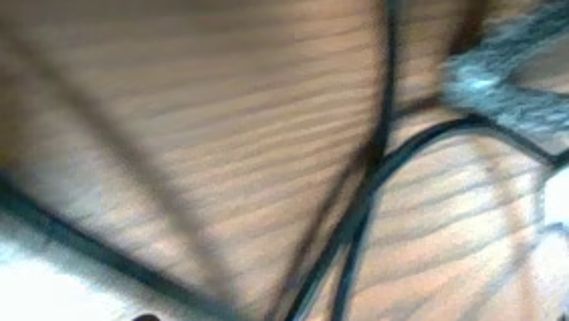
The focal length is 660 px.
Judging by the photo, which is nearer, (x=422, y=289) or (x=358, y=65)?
(x=358, y=65)

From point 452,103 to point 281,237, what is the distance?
66 mm

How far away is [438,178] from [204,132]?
8.1 centimetres

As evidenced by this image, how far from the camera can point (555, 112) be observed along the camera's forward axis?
0.181 meters

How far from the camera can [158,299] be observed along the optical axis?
0.140 m

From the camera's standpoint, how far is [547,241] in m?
0.237

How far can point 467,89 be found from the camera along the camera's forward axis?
180 millimetres

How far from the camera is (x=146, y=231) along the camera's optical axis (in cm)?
13.4

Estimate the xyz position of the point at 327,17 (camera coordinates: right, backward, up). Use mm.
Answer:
(10, -150, 33)

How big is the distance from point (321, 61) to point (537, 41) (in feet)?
0.228

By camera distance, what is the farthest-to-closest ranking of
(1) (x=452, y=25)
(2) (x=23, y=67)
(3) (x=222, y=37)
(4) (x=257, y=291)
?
(1) (x=452, y=25) → (4) (x=257, y=291) → (3) (x=222, y=37) → (2) (x=23, y=67)

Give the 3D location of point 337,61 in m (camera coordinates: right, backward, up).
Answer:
(0.013, -0.155, 0.024)

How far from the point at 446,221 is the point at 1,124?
0.128 m

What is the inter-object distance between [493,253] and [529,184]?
0.028 metres

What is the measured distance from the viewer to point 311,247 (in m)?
0.163

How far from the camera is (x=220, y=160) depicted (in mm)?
141

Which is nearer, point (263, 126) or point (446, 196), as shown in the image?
point (263, 126)

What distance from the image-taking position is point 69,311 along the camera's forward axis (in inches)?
5.07

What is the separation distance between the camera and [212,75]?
0.136 meters

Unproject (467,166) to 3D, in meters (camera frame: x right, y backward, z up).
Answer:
(0.056, -0.196, -0.002)

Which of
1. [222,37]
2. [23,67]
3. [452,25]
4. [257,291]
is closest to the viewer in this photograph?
[23,67]

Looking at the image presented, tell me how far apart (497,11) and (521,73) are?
0.077 ft
